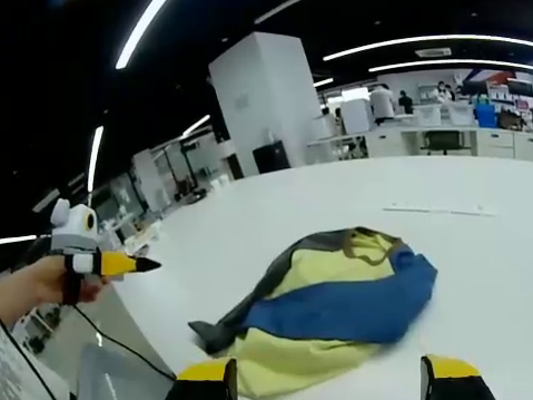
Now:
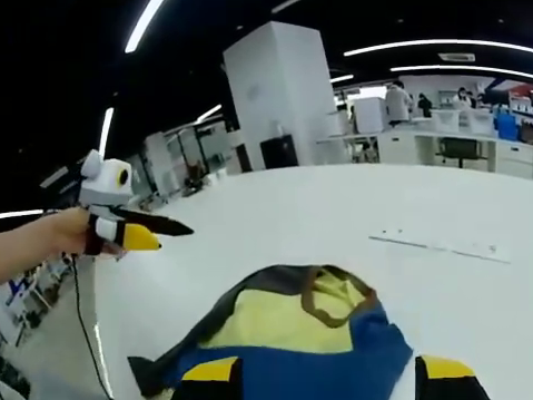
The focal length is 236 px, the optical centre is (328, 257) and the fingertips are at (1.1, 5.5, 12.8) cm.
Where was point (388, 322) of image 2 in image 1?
[414, 254]
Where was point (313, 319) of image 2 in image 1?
[358, 261]
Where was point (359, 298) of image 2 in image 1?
[389, 245]
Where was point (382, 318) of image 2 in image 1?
[409, 253]
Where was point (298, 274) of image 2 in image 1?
[337, 236]
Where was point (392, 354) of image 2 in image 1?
[423, 272]
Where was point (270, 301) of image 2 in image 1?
[320, 255]
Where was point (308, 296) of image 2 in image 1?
[349, 250]
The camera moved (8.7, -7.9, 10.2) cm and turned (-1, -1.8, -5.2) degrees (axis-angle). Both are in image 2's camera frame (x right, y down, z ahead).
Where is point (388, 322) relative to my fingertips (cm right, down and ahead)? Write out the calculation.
In image 1: (414, 254)
Lens distortion: small
Corrected for the turn = (414, 254) rotated by (1, 1.8, 5.2) degrees = (423, 258)
Parallax in y = 258 − 322 = -64 px
Pixels from centre = 258 − 257 = 1 px
Depth = (focal length × move down − pixels from centre × move ahead) ÷ parallax = (236 × (-7.9) − 1 × 10.2) ÷ (-64) = (-1864.4 − 10.2) ÷ (-64) = -1874.6 ÷ (-64) = 29.3 cm
Right of the camera ≈ 7.9 cm
Down from the camera ≈ 8.4 cm
Offset = (right, down, depth) − fingertips = (7.9, 8.4, 29.3) − (1.1, 5.5, 12.8) = (6.8, 2.9, 16.5) cm
Is that point where the fingertips would close? no
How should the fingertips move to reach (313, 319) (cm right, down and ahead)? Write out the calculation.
In image 1: (358, 261)
Lens distortion: small
Corrected for the turn = (358, 261) rotated by (1, 1.8, 5.2) degrees = (365, 260)
Parallax in y = 260 − 319 = -59 px
Pixels from centre = 260 − 257 = 3 px
Depth = (focal length × move down − pixels from centre × move ahead) ÷ parallax = (236 × (-7.9) − 3 × 10.2) ÷ (-59) = (-1864.4 − 30.6) ÷ (-59) = -1895 ÷ (-59) = 32.1 cm
Right of the camera = (x − centre x) × depth ÷ focal length = (313 − 328) × 32.1 ÷ 236 = -2.0 cm
Down from the camera = (y − centre y) × depth ÷ focal length = (319 − 257) × 32.1 ÷ 236 = 8.4 cm
Offset = (right, down, depth) − fingertips = (-2.0, 8.4, 32.1) − (1.1, 5.5, 12.8) = (-3.1, 2.9, 19.3) cm
Is that point where the fingertips would close? no
